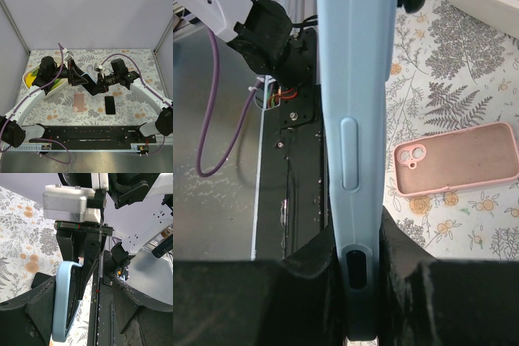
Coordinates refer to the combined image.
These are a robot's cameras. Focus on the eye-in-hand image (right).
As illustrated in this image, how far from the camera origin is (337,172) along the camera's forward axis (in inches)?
2.76

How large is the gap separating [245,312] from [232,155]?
0.556m

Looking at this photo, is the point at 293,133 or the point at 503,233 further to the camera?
the point at 293,133

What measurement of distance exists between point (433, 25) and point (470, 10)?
0.061 m

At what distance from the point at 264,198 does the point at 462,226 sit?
0.314 meters

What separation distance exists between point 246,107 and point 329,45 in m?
0.542

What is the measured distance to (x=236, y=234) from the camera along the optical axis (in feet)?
1.593

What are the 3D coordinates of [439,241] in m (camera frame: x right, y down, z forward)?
(0.114, 0.083, 0.337)

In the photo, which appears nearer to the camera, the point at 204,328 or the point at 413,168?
the point at 204,328

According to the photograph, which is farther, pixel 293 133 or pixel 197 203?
pixel 197 203

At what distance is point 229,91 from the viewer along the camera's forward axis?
0.609m

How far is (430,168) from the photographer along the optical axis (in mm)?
363

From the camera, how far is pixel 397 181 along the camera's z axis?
37.4 centimetres

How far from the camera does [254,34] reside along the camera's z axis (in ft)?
1.267

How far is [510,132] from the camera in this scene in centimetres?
32.9

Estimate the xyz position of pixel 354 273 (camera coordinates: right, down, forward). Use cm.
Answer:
(0.3, 3.1, 8.5)

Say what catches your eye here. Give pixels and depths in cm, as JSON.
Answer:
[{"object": "light blue phone case", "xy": [351, 144], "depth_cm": 6.6}]

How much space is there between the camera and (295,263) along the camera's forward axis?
2.98 inches
